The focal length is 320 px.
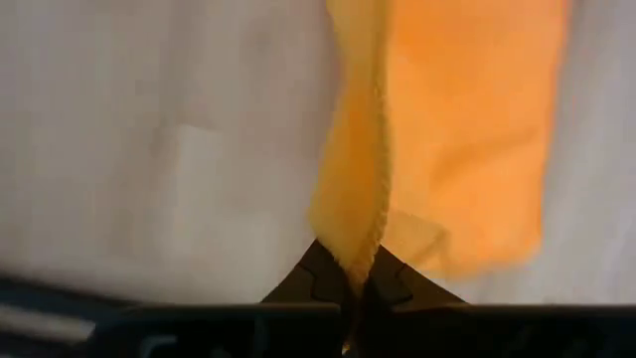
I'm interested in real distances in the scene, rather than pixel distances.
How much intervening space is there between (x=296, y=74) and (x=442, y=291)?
0.217 meters

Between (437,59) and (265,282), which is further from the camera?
(265,282)

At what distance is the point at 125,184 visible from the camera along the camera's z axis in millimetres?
266

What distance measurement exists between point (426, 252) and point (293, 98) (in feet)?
0.556

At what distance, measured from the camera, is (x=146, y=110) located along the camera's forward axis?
25.4cm

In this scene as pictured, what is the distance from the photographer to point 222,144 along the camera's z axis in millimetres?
260

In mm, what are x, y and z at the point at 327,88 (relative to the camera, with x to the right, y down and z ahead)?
(8, -72, 251)

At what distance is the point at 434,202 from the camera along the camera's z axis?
26.5cm

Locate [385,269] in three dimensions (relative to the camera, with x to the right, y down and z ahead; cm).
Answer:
(1.5, 2.0, 7.3)

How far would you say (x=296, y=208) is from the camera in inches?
10.70

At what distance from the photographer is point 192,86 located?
251 millimetres

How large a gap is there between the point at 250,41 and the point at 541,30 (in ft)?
0.716

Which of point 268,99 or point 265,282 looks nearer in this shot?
point 268,99

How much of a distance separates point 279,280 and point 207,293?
0.216 feet

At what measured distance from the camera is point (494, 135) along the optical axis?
0.839 feet

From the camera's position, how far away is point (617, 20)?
0.787 ft

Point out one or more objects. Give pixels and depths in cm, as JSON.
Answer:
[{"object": "orange towel", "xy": [354, 245], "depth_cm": 8.4}]
